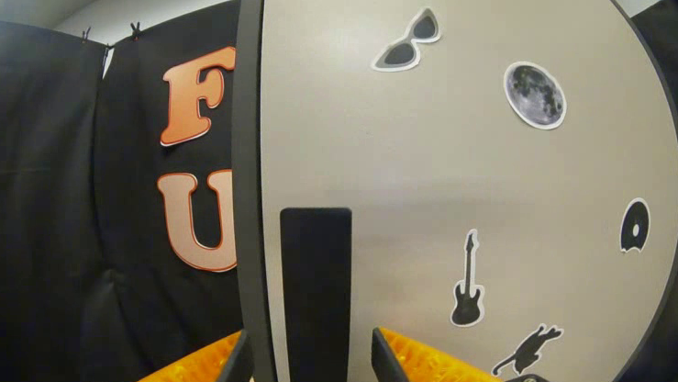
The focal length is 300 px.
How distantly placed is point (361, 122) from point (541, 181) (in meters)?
0.10

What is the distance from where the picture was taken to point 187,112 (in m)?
0.70

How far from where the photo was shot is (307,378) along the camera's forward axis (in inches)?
5.48

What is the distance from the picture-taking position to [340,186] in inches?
5.74

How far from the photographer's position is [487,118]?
142mm

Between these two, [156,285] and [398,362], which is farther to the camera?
[156,285]

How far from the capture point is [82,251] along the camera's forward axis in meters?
0.64

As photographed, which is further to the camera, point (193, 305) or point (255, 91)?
point (193, 305)

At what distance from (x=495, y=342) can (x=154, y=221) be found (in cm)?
82.1

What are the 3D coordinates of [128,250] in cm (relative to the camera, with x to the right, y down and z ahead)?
(-61.0, 19.1, 70.7)

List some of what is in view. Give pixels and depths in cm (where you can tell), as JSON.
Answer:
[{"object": "black upright handle", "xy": [316, 312]}, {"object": "door", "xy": [447, 170], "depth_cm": 14.3}]

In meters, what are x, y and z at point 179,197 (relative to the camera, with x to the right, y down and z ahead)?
(-0.405, 0.015, 0.690)

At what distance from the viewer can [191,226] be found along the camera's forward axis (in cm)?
68.3

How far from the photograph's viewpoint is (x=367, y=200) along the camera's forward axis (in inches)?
5.71

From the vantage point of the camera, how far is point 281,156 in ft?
0.48

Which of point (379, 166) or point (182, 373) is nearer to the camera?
point (182, 373)

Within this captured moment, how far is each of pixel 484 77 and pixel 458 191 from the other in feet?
0.25
